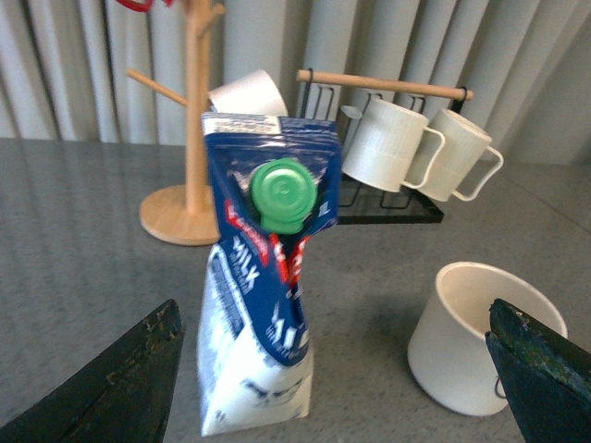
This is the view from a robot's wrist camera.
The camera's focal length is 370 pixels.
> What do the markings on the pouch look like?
The pouch has scattered white shapes, along with dark blue and red areas, over a silvery white lower part.
> Checking: how far is the spot at (7,181) from my camera right now, in centimeters? Answer in JSON.
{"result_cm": 46.1}
> What is the depth separation between the point at (264,313) and the spot at (187,335), the farther of the two, in centimeters? Answer in JSON.
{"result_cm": 13.2}
> Please report the distance between the lens and the spot at (312,263). In centimeters, please. Answer in JSON.
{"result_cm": 42.4}
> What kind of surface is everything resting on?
Everything is resting on a flat grey tabletop.
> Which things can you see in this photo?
There is a pouch with a green cap, several white mugs or cups, a wooden stand, a black rack with a wooden bar, a pale curtain and dark gripper fingers.
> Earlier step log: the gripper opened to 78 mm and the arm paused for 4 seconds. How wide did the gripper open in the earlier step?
The gripper opened to 78 mm.
